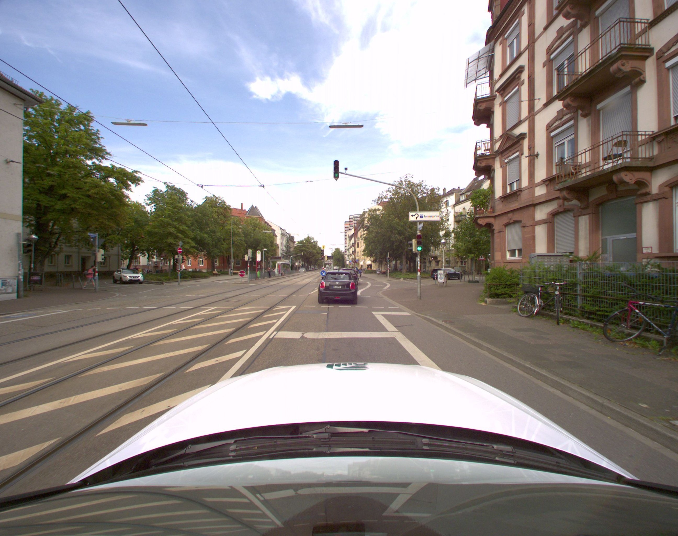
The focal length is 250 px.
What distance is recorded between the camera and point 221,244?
51.3 meters

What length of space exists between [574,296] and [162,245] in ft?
123

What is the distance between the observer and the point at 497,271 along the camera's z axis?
10.3 m

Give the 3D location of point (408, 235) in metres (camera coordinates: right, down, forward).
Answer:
(8.52, -4.08, 33.44)

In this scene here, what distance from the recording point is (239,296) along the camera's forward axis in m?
13.4

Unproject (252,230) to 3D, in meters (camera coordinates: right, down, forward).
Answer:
(-22.06, -8.49, 60.96)

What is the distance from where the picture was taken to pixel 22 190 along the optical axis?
12.9 meters

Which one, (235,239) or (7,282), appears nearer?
(7,282)

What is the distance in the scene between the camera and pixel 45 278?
57.7 feet

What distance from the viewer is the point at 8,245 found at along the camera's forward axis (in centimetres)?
1239

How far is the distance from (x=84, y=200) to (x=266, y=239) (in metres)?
41.2

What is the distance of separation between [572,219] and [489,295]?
5192mm

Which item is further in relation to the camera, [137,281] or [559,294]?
[137,281]

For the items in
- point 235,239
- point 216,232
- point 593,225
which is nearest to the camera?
point 593,225

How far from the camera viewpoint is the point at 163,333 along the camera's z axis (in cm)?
601

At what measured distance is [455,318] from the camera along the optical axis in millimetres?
7239

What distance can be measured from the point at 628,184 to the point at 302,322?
11.3 m

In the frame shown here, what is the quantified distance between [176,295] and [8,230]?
25.8ft

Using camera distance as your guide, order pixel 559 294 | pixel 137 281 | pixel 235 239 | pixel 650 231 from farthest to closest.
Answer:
pixel 235 239 → pixel 137 281 → pixel 650 231 → pixel 559 294

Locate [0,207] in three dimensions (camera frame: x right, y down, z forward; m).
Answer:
(-16.33, -2.78, 12.06)

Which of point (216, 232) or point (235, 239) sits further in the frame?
point (235, 239)

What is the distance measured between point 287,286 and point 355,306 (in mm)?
11807

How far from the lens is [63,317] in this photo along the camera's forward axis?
26.8 feet
